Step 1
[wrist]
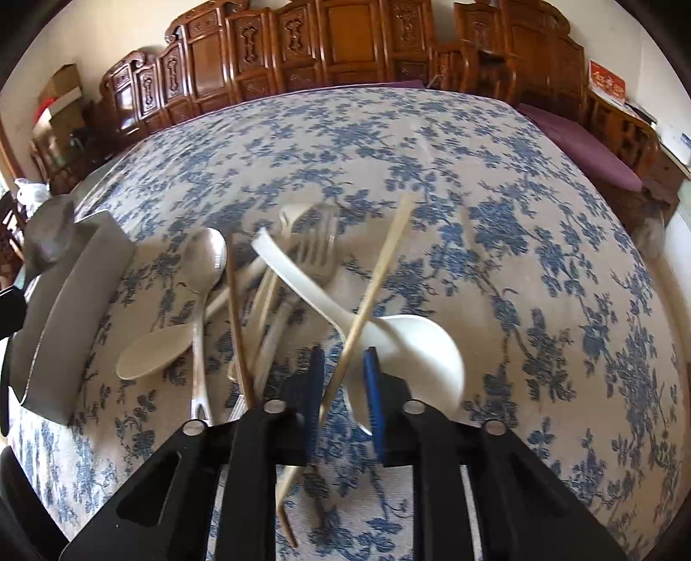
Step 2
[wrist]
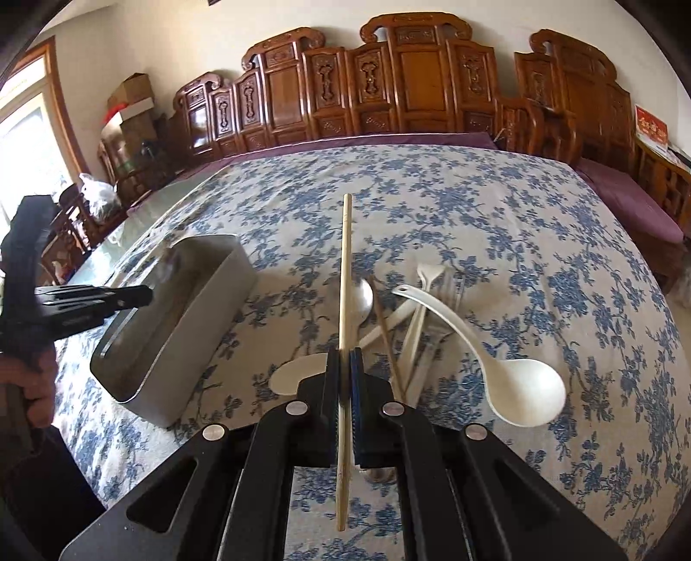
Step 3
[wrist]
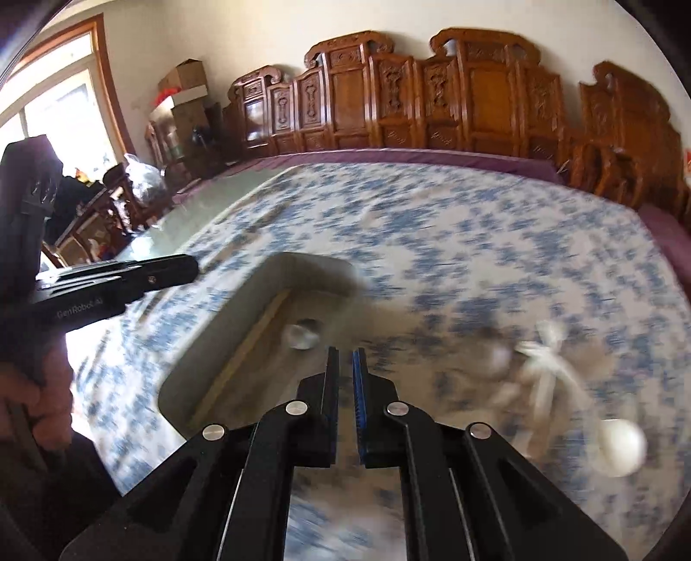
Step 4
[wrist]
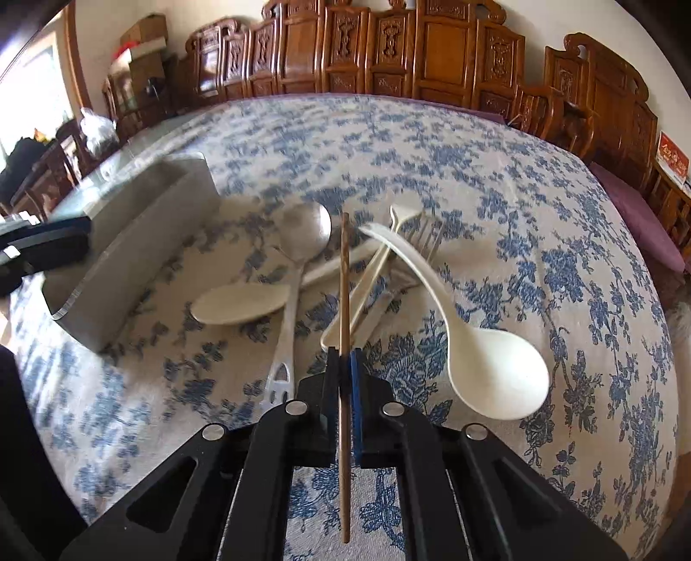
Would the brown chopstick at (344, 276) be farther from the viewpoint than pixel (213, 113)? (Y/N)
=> N.
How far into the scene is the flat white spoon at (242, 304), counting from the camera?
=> It's about 6.0 inches away.
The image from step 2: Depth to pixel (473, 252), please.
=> The camera is 10.2 inches from pixel (473, 252).
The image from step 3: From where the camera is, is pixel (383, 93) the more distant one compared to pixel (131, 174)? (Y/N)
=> N.
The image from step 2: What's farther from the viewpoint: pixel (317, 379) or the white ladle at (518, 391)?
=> The white ladle at (518, 391) is farther.
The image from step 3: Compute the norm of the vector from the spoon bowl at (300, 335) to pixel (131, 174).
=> They're about 82.7 inches apart.
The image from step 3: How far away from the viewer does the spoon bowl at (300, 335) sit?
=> Looks like 10.4 inches.
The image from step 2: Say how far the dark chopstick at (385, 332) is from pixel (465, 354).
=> Estimated: 2.6 inches.
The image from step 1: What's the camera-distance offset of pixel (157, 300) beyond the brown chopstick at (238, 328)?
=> Close to 1.1 inches.
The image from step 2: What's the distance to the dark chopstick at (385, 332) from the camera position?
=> 8.0 inches from the camera.
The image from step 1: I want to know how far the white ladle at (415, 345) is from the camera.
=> Looks like 4.9 inches.
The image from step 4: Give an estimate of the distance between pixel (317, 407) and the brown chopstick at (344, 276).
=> 3.3 inches or so.
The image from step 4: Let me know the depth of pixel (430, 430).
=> Estimated at 2.7 inches.
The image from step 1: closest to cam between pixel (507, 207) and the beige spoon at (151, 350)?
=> Should be the beige spoon at (151, 350).
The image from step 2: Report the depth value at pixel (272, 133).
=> 49.1 inches.
